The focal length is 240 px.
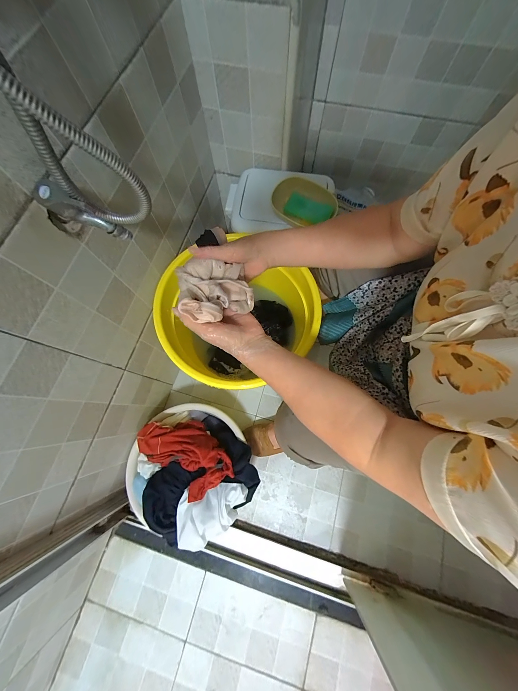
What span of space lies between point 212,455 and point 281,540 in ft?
1.152

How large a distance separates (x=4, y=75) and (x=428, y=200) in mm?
404

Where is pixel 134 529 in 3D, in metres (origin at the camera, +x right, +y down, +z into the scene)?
(-0.346, 0.512, 0.656)

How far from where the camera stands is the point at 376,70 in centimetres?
67.8

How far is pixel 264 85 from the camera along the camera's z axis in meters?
0.483

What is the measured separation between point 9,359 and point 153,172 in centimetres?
42.0

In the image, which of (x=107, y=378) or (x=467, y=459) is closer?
(x=467, y=459)

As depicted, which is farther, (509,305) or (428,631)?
(428,631)

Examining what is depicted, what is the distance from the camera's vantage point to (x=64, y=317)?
13.81 inches

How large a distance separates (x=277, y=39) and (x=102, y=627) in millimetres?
1376

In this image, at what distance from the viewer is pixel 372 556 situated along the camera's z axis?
0.660m

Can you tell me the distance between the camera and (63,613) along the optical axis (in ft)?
1.839

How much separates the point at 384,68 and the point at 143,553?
153.0 centimetres

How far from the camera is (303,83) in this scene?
2.278 feet

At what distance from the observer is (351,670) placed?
0.573 metres

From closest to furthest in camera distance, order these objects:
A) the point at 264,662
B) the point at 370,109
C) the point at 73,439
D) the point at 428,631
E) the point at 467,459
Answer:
1. the point at 467,459
2. the point at 73,439
3. the point at 428,631
4. the point at 264,662
5. the point at 370,109

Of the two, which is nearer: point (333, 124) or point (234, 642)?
point (234, 642)

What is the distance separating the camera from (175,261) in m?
0.549

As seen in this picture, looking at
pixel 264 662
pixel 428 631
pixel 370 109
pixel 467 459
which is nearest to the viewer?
pixel 467 459

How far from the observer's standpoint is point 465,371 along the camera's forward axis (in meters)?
0.225

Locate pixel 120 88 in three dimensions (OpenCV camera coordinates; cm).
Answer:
(-20.3, -37.7, 34.5)

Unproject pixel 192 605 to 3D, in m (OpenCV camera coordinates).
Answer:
(-0.174, 0.674, 0.610)

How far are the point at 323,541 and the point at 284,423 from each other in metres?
0.563
